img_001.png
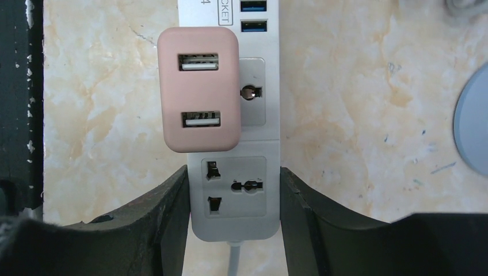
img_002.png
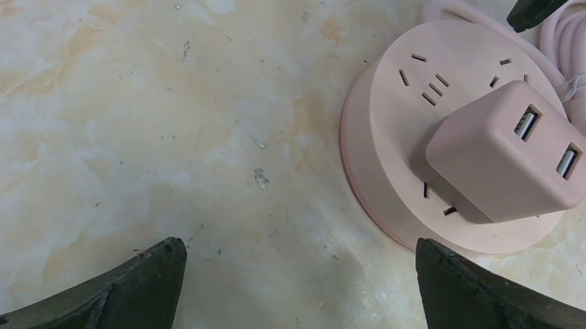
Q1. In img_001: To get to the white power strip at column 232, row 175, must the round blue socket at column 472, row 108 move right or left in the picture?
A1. left

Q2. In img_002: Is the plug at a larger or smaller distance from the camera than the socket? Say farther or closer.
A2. closer

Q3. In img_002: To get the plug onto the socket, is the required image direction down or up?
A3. up

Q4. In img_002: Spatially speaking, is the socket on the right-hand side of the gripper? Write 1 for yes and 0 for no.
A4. 1

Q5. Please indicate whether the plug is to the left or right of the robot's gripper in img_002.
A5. right

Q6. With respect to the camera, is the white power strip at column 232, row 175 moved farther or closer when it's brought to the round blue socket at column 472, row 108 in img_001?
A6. farther

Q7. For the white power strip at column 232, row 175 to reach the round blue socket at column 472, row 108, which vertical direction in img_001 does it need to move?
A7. up

